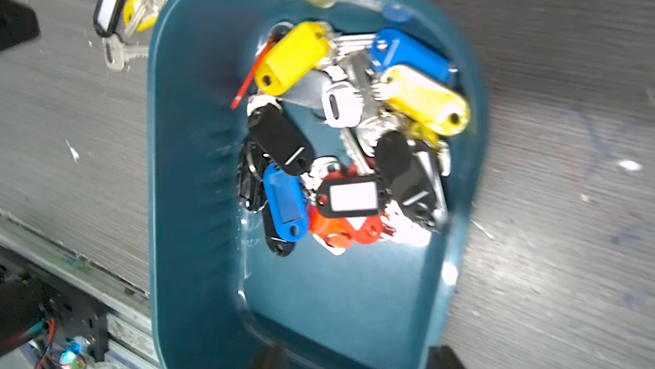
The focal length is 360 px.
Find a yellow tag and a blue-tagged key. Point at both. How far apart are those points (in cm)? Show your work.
Yellow tag: pixel (414, 93), depth ≈ 17.5 cm
Blue-tagged key: pixel (286, 198), depth ≈ 22.2 cm
Gap in the image plane ≈ 9.0 cm
Depth gap = 22.2 − 17.5 = 4.7 cm
Straight-line distance = √(gap in the image plane² + depth gap²) = √(9.0² + 4.7²) = 10.2 cm
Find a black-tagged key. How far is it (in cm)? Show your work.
Location: (275, 131)
Edge pixels: (254, 110), (308, 169)
Apparent size = √((308 − 254)² + (169 − 110)²) = 80 px
True size ≈ 4.7 cm
Distance from the camera = focal length × true size / apparent size = 360 × 4.7 / 80 = 21.1 cm
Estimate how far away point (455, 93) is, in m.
0.171
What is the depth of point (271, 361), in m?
0.085
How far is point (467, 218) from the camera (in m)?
0.131
